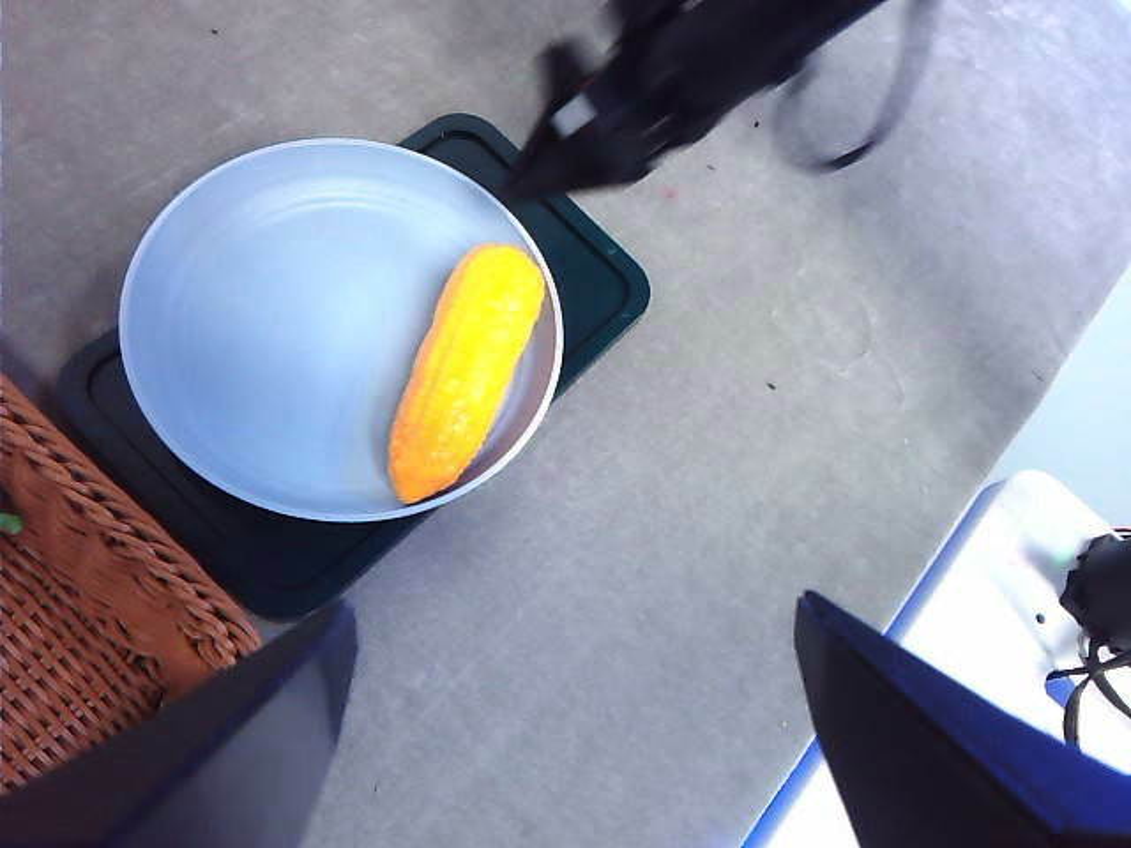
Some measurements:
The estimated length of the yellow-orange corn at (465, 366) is 13.3 centimetres.
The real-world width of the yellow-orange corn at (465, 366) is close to 4.6 centimetres.
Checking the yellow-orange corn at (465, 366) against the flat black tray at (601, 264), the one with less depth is the yellow-orange corn.
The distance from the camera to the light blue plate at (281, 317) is 40.0 centimetres.
